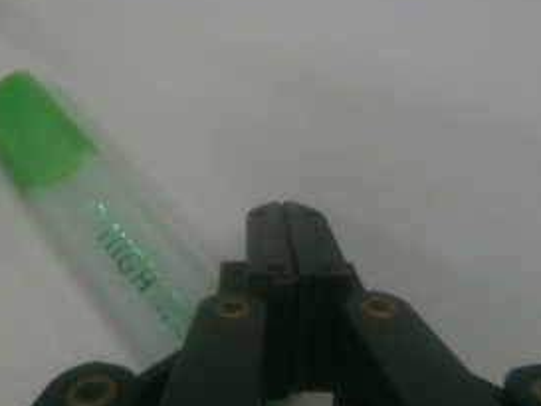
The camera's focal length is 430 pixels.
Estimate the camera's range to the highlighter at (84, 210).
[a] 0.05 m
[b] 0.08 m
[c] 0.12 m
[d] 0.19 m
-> c
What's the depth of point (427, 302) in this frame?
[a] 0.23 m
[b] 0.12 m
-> b
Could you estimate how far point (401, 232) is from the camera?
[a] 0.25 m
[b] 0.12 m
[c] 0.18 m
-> b
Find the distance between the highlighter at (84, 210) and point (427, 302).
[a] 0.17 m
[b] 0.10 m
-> b
